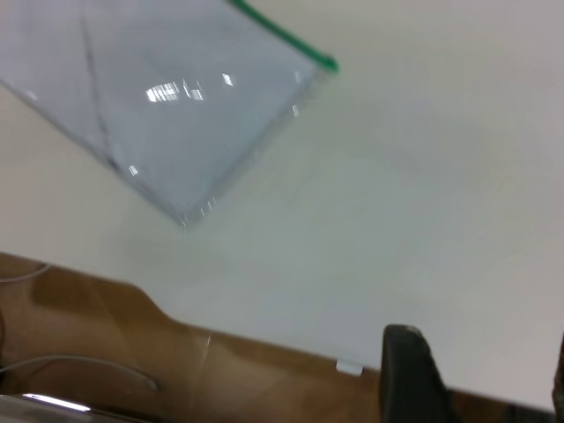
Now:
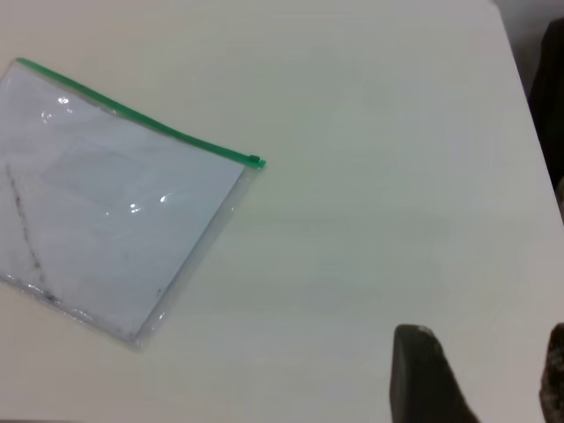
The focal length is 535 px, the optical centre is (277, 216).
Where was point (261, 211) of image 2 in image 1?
[324, 118]
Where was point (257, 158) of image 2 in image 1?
[334, 61]
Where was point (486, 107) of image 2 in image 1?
out of view
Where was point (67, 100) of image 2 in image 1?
out of view
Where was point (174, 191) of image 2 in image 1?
[242, 79]
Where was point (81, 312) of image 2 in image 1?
[140, 183]
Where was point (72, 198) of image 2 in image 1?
[142, 65]
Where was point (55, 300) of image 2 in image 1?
[118, 167]
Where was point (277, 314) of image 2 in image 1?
[318, 225]
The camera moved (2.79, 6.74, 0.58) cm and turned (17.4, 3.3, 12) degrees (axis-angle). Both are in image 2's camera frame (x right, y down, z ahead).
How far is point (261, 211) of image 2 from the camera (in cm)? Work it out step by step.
Same point in image 1: (324, 118)
Lens distortion: small
Without the rotation = (324, 118) rotated by (-17.4, -3.3, -12) degrees = (289, 276)
Parallax in y = 276 − 211 = 65 px
Pixels from centre = 276 − 216 = 60 px
Depth = (focal length × move down − pixels from centre × move ahead) ÷ parallax = (535 × 6.74 − 60 × 0.58) ÷ 65 = (3605.9 − 34.8) ÷ 65 = 3571.1 ÷ 65 = 54.9 cm
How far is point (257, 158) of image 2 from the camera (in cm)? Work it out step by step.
Same point in image 1: (334, 61)
Lens distortion: small
Without the rotation = (334, 61) rotated by (-17.4, -3.3, -12) degrees = (286, 222)
Parallax in y = 222 − 158 = 64 px
Pixels from centre = 222 − 216 = 6 px
Depth = (focal length × move down − pixels from centre × move ahead) ÷ parallax = (535 × 6.74 − 6 × 0.58) ÷ 64 = (3605.9 − 3.48) ÷ 64 = 3602.42 ÷ 64 = 56.3 cm
